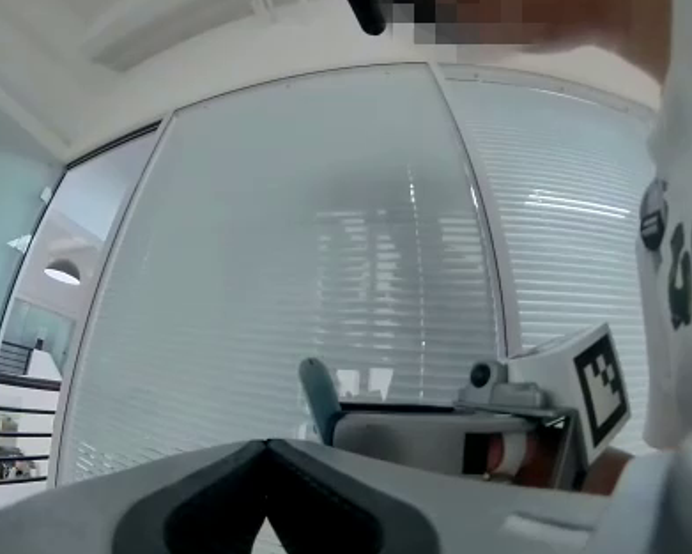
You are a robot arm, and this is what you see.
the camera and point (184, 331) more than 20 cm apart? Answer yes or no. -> Yes.
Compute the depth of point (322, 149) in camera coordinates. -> 72.3 cm or so.
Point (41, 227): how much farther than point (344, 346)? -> by 35.8 cm
